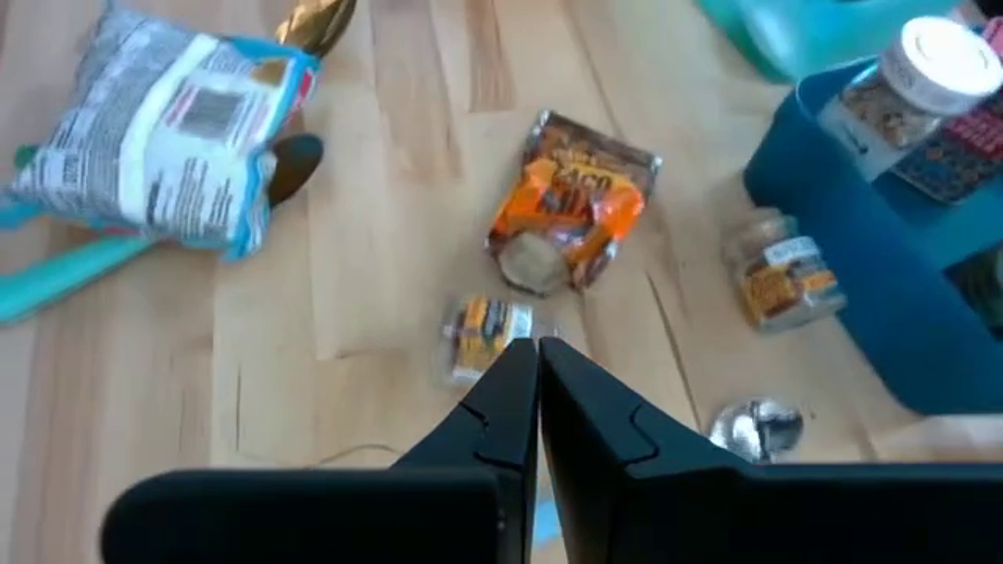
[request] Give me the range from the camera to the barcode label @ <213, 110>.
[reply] 9.1 inches.
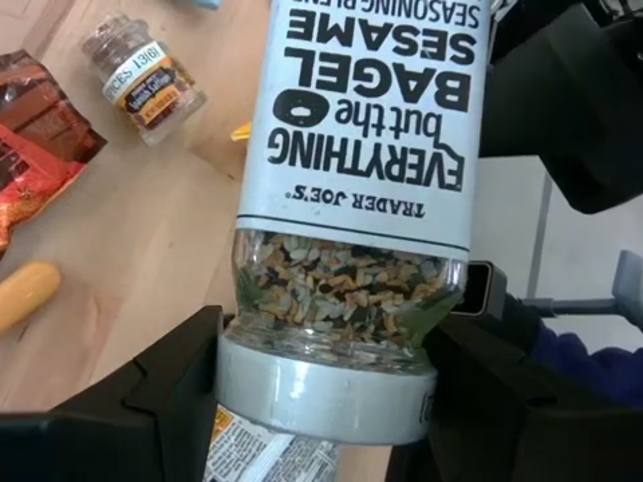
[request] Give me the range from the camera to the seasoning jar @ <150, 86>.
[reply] 8.3 inches.
